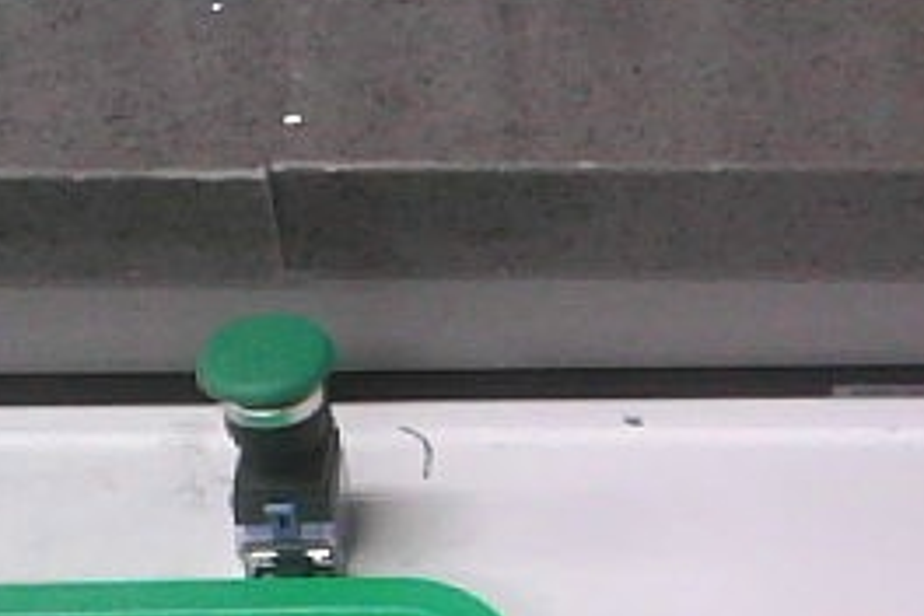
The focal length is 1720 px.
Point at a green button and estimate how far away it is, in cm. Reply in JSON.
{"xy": [260, 362], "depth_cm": 47.9}
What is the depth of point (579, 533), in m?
0.53
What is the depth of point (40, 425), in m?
0.57
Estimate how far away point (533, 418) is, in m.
0.58
